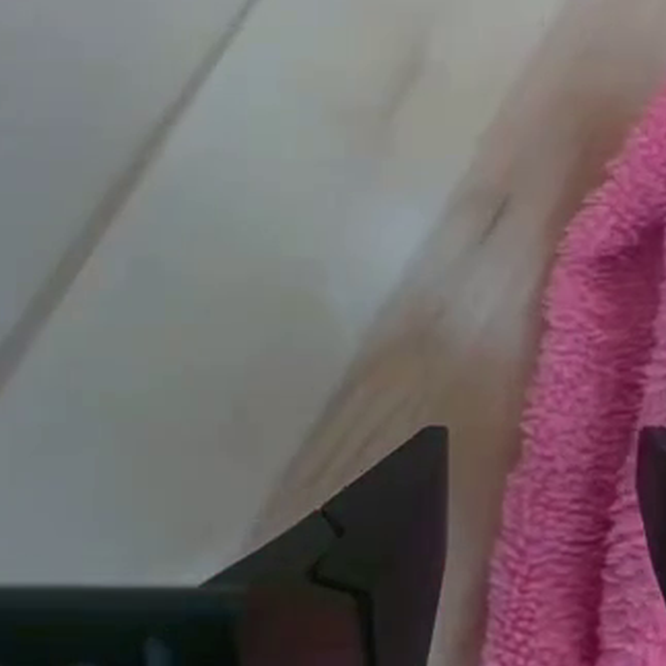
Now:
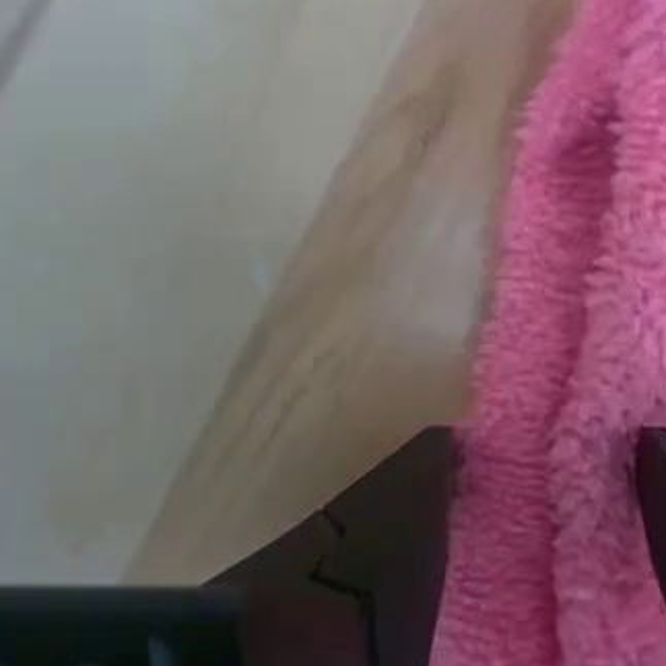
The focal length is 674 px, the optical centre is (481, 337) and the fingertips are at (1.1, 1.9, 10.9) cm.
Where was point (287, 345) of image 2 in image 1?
[364, 398]
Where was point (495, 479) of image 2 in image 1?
[544, 523]
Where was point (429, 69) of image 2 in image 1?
[494, 173]
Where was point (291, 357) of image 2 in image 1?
[366, 408]
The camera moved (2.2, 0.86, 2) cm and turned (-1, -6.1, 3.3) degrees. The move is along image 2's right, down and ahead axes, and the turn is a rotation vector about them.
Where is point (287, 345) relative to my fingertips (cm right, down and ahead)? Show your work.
Same point in image 1: (364, 398)
Lens distortion: small
Without the rotation = (364, 398) rotated by (1, 6.1, -3.3) degrees = (440, 390)
Parallax in x = 440 - 287 = 153 px
Pixels from centre = 440 - 481 = -41 px
Depth = (focal length × move right - pixels from centre × move ahead) / parallax = (674 × 2.2 - (-41) × 2) / 153 = (1482.8 - (-82)) / 153 = 1564.8 / 153 = 10.2 cm
Right of the camera = (x - centre x) × depth / focal length = (287 - 481) × 10.2 / 674 = -2.9 cm
Down from the camera = (y - centre y) × depth / focal length = (345 - 337) × 10.2 / 674 = 0.1 cm
From the fingertips = (right, down, depth) - fingertips = (-2.9, 0.1, 10.2) - (1.1, 1.9, 10.9) = (-4.0, -1.8, -0.7) cm
Between the fingers? no
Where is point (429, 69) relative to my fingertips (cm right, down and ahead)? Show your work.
Same point in image 1: (494, 173)
Lens distortion: small
Without the rotation = (494, 173) rotated by (1, 6.1, -3.3) degrees = (556, 157)
Parallax in x = 556 - 429 = 127 px
Pixels from centre = 556 - 481 = 75 px
Depth = (focal length × move right - pixels from centre × move ahead) / parallax = (674 × 2.2 - 75 × 2) / 127 = (1482.8 - 150) / 127 = 1332.8 / 127 = 10.5 cm
Right of the camera = (x - centre x) × depth / focal length = (429 - 481) × 10.5 / 674 = -0.8 cm
Down from the camera = (y - centre y) × depth / focal length = (69 - 337) × 10.5 / 674 = -4.2 cm
From the fingertips = (right, down, depth) - fingertips = (-0.8, -4.2, 10.5) - (1.1, 1.9, 10.9) = (-1.9, -6.1, -0.4) cm
Between the fingers? no
